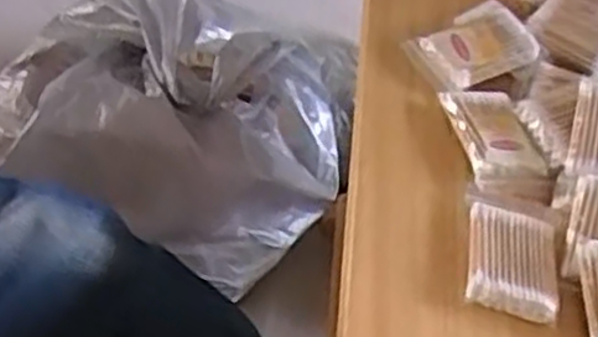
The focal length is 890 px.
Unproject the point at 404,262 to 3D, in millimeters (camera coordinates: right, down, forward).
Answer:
(69, 62, 596)

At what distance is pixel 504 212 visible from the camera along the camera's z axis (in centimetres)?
61.8

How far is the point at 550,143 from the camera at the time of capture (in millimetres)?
668

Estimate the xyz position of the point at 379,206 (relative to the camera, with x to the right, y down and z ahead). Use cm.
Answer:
(5.6, 2.7, 63.2)

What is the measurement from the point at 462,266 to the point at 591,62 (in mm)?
238

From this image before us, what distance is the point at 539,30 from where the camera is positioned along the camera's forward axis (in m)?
0.750

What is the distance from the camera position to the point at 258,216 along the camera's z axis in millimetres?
1095

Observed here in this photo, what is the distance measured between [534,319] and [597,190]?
108mm

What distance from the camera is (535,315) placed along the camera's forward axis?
57.3cm

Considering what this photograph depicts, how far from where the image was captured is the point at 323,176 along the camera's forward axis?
120.3cm

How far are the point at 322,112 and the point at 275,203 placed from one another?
0.621 feet

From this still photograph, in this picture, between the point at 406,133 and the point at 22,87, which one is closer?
the point at 406,133

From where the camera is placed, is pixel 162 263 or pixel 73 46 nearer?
pixel 162 263

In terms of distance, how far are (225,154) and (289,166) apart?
0.519 feet

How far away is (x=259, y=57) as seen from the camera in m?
1.035

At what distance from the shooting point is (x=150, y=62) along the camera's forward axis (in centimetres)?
104.0

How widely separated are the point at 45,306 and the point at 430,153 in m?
0.296

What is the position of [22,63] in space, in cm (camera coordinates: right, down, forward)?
(-36.4, -13.9, 115.2)

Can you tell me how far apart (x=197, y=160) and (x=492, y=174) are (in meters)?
0.418

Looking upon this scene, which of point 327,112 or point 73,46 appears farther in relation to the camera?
point 327,112

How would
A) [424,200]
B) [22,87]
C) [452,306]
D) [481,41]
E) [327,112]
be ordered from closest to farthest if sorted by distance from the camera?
[452,306] < [424,200] < [481,41] < [22,87] < [327,112]

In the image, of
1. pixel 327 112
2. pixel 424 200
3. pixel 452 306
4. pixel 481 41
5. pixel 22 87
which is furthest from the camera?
pixel 327 112

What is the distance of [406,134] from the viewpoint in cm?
67.8
